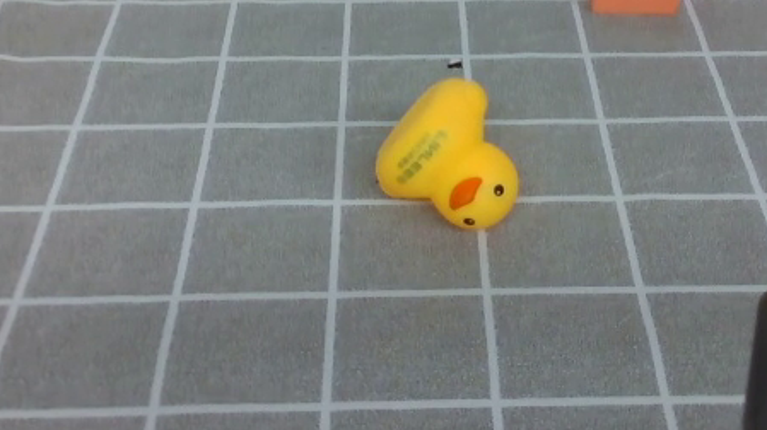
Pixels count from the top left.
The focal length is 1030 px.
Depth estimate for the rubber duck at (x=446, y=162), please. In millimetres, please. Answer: 333 mm
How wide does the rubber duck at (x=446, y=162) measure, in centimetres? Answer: 4.3 cm
